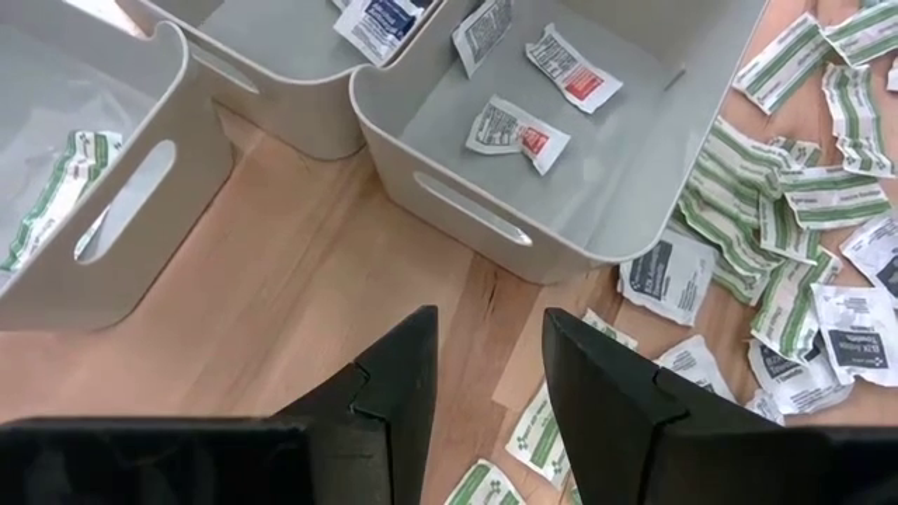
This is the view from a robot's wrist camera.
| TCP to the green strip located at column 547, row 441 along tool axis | 8 cm |
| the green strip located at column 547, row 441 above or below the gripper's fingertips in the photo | Below |
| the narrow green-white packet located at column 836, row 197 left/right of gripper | Right |
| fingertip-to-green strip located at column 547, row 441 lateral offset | Right 4 cm |
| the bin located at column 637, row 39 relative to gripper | Right 11 cm; up 9 cm; forward 22 cm |
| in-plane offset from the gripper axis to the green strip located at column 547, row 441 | Right 4 cm; down 11 cm |
